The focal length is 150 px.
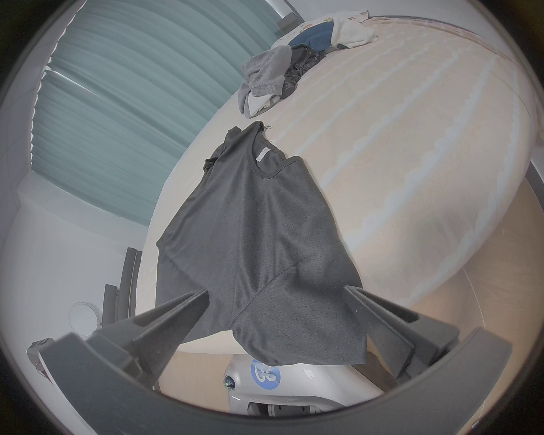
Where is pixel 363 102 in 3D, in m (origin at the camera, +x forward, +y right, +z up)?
(0.162, 0.139, 0.174)

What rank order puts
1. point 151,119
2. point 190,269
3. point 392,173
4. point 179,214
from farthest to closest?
point 151,119 → point 179,214 → point 190,269 → point 392,173

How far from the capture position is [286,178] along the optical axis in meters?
0.20

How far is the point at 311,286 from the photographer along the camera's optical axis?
12.2 cm

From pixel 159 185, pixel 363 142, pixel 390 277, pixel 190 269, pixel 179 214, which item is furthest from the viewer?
pixel 159 185

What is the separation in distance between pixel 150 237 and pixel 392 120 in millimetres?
1228

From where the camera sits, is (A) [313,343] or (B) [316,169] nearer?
(A) [313,343]

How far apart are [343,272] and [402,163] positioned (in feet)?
0.40

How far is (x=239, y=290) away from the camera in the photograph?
0.17m

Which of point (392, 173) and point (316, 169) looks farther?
point (316, 169)

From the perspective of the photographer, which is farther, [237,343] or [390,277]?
[237,343]

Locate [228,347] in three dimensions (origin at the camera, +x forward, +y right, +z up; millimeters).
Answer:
(165, -62, -187)

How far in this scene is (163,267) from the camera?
39.9cm

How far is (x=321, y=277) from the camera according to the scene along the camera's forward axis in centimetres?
11.9

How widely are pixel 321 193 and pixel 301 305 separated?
118 millimetres

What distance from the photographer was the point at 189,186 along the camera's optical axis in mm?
524

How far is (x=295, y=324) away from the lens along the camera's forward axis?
0.12m

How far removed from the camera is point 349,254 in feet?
0.40

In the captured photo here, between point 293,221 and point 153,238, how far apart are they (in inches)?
36.60

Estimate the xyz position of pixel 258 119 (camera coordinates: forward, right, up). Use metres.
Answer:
(0.355, -0.036, 0.270)

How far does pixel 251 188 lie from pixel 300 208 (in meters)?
0.11

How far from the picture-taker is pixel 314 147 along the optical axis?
0.20 m

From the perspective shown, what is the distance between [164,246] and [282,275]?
50.1cm
